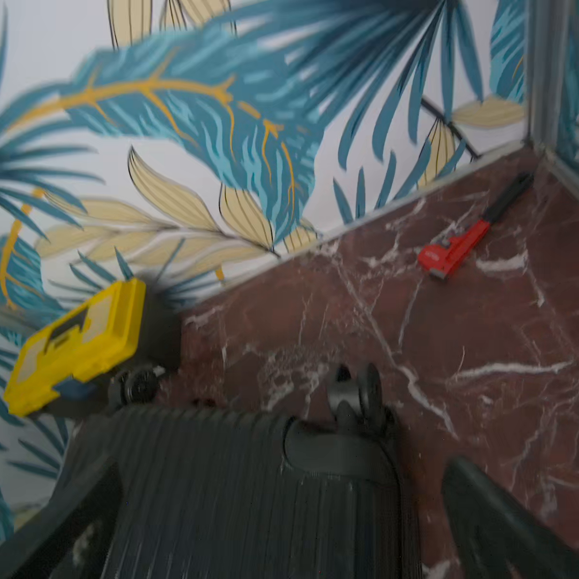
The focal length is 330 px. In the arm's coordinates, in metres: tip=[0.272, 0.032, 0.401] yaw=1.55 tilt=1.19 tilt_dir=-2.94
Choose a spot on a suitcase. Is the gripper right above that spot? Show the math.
Suitcase: at (209, 493)
Spot straight below the gripper: (451, 541)
Gap right in the picture ≈ -0.166 m
Gap up in the picture ≈ 0.025 m
Picture right, in the arm's axes = (cos(yaw), sin(yaw)) = (cos(1.55), sin(1.55)) = (0.021, 1.000)
Picture up, in the arm's axes = (-sin(yaw), cos(yaw)) = (-1.000, 0.021)
Move = gap right · picture right + gap up · picture up = -0.166 · (0.021, 1.000) + 0.025 · (-1.000, 0.021) = (-0.028, -0.165) m
Target = tip + move = (0.272, 0.032) + (-0.028, -0.165) = (0.244, -0.133) m
Distance to move = √((-0.028)² + (-0.165)²) = 0.167 m
Lined up (within 0.02 m)? 0.167 ≥ 0.02, so no
